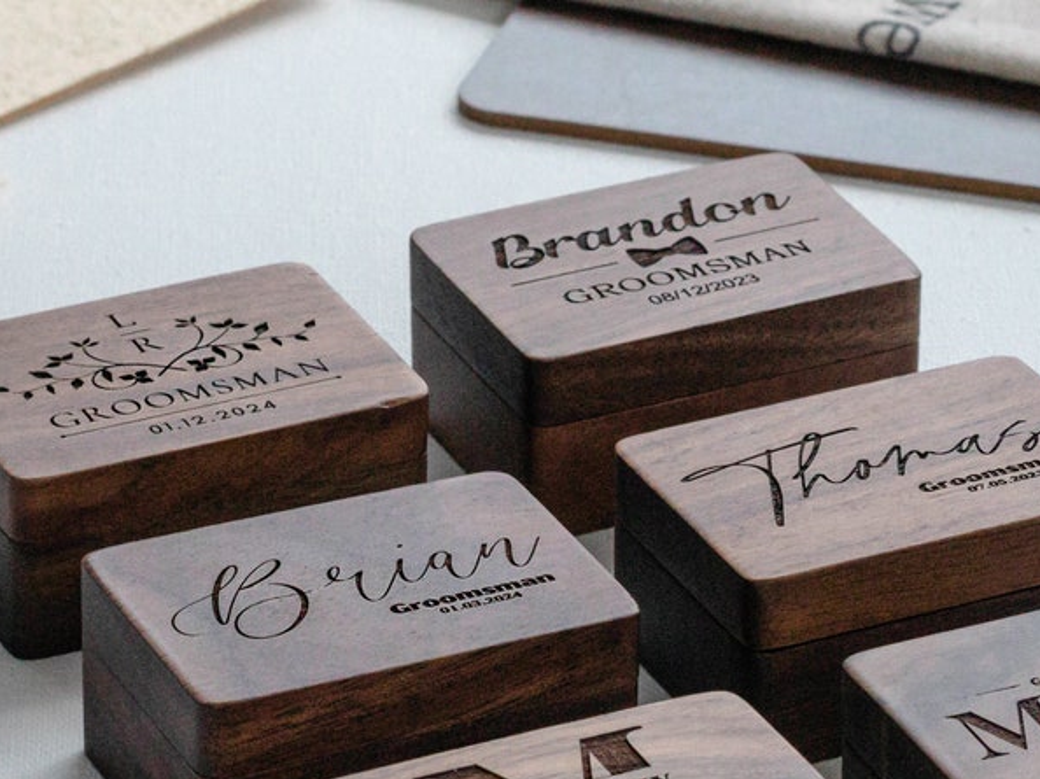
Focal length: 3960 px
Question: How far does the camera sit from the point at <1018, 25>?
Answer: 36.3 inches.

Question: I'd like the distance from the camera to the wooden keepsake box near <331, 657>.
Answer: 24.7 inches.

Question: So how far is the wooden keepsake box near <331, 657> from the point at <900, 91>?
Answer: 12.9 inches.

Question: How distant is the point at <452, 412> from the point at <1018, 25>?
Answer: 9.1 inches.

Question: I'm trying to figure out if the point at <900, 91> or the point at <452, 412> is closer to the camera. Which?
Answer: The point at <452, 412>.

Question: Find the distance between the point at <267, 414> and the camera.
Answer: 27.5 inches.

